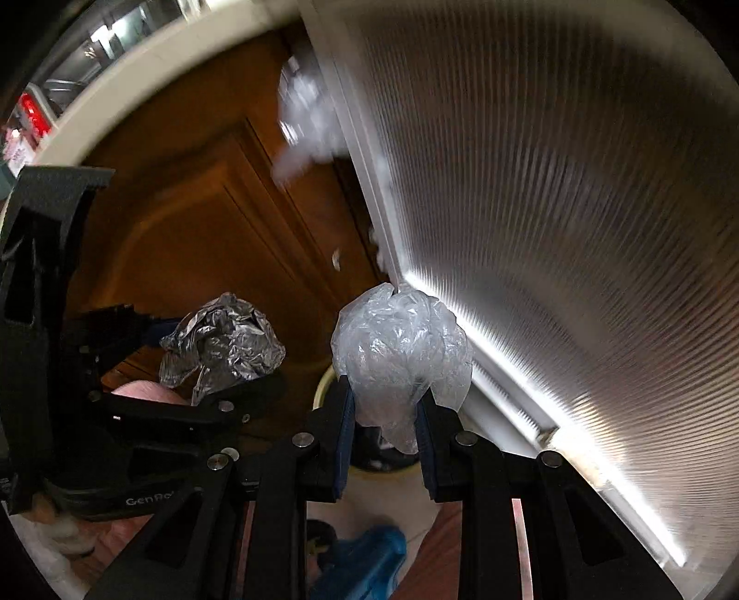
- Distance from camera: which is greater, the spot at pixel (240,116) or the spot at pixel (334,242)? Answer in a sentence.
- It would be the spot at pixel (334,242).
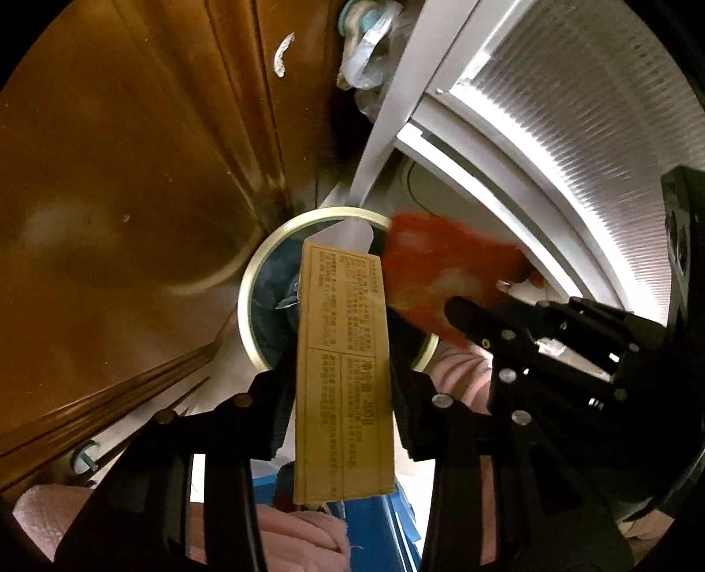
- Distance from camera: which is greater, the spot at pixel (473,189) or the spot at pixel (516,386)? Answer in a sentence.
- It would be the spot at pixel (473,189).
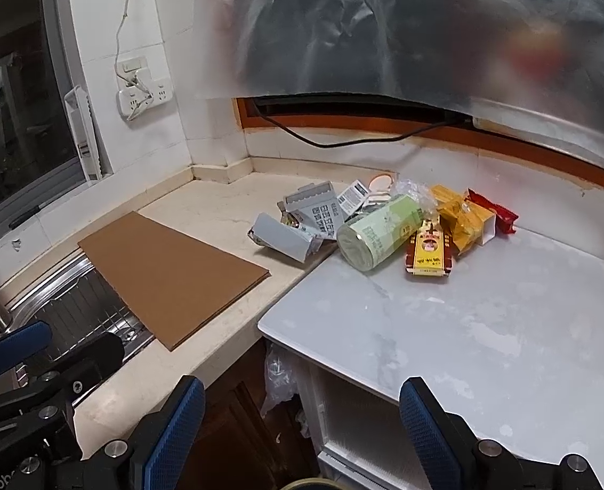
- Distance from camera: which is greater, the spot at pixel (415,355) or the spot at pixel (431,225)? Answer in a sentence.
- It would be the spot at pixel (431,225).
